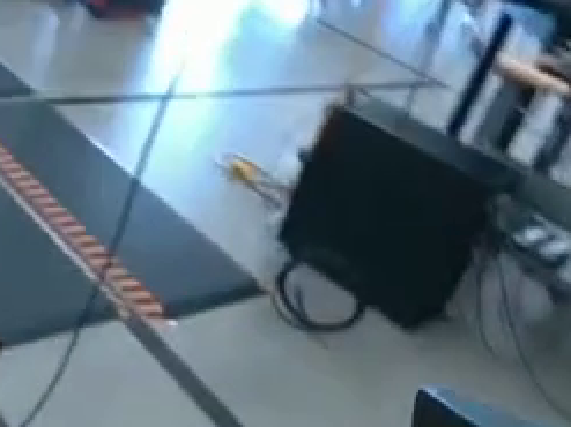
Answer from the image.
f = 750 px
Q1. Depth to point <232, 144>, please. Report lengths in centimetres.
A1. 349.2 centimetres

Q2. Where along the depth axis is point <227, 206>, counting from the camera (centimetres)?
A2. 296.9 centimetres

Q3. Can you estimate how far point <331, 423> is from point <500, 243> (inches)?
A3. 37.8 inches

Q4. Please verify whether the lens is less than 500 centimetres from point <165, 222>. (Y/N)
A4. Y

